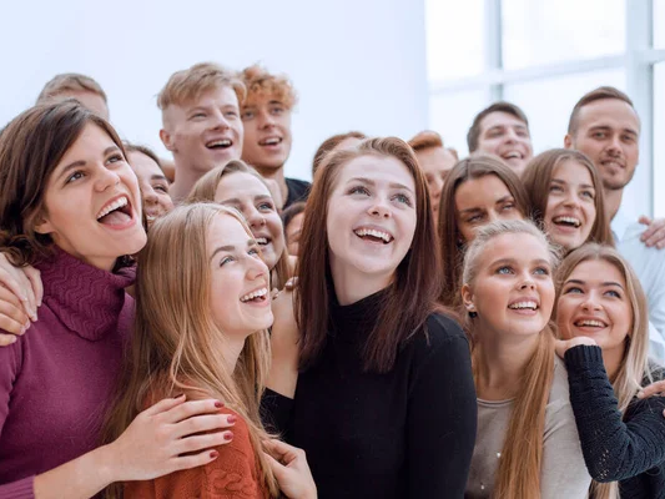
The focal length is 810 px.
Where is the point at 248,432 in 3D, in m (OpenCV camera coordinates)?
(-0.16, 0.35, 1.55)

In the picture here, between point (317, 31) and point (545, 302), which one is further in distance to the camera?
point (317, 31)

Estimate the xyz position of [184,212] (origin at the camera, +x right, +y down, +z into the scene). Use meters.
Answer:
(-0.32, -0.08, 1.76)

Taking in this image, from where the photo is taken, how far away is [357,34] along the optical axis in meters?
5.38

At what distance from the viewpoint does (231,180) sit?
226 cm

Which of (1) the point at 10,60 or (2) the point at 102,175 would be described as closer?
(2) the point at 102,175

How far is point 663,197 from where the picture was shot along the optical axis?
5.25 m

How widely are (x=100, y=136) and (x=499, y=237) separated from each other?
1.06m

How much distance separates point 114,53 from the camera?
422cm

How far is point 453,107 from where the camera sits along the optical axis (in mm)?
6906

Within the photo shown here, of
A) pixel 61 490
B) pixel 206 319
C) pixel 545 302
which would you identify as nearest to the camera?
pixel 61 490

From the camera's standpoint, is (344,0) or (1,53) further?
(344,0)

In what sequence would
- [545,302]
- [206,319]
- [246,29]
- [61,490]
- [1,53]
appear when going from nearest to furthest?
[61,490] → [206,319] → [545,302] → [1,53] → [246,29]

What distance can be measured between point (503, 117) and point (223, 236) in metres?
2.53

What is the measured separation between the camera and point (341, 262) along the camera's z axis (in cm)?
186

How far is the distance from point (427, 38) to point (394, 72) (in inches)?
36.4

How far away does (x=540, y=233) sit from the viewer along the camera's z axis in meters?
2.20

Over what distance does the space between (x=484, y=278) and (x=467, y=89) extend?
4.83m

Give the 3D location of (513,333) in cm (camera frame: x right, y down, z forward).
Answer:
(45, 21, 202)

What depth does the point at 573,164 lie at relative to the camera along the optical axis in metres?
2.81

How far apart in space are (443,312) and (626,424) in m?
0.61

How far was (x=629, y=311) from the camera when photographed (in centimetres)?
230
